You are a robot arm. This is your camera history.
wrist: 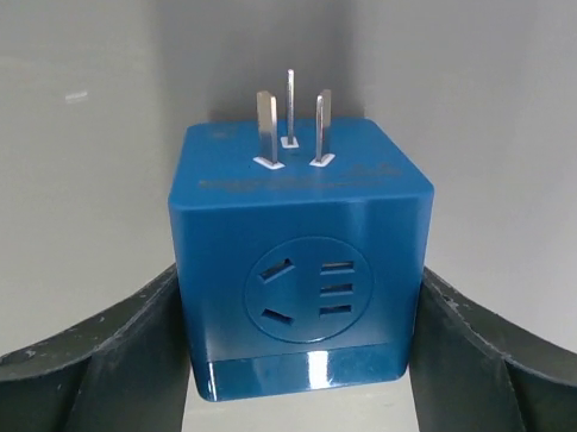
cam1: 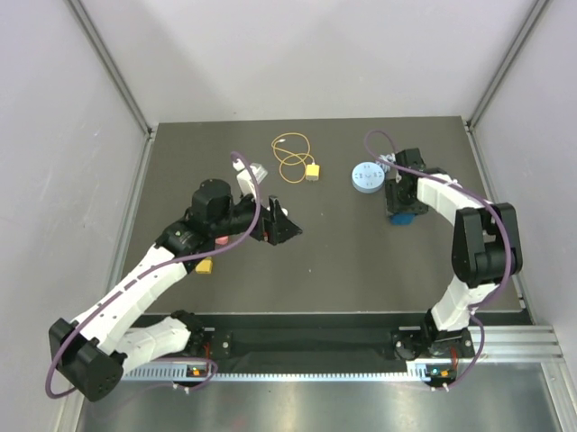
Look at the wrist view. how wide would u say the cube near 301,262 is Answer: 57 mm
